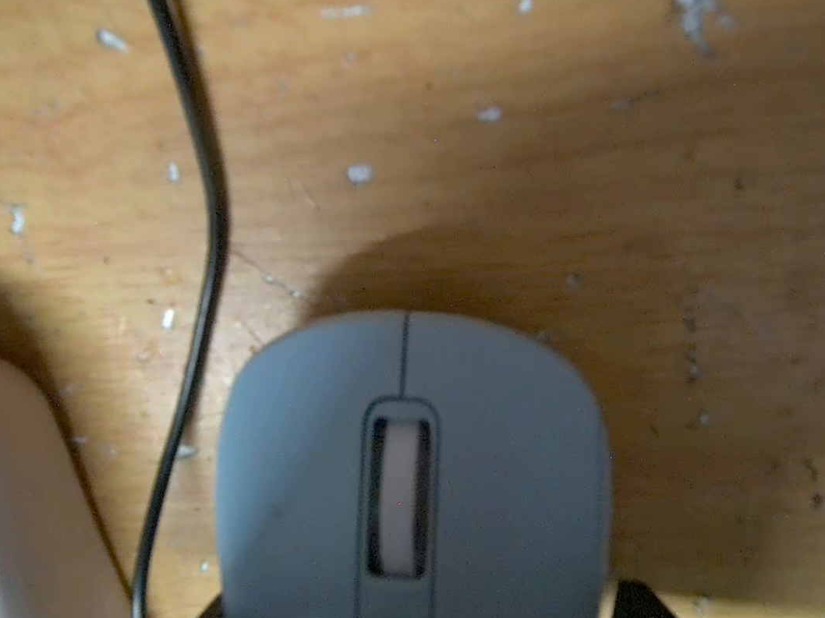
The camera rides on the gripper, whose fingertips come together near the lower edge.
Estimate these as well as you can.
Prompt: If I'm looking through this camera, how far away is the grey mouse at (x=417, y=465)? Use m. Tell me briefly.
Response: 0.069 m from the camera.

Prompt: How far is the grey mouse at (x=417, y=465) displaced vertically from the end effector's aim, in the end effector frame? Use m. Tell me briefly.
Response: I'd say 0.041 m up.

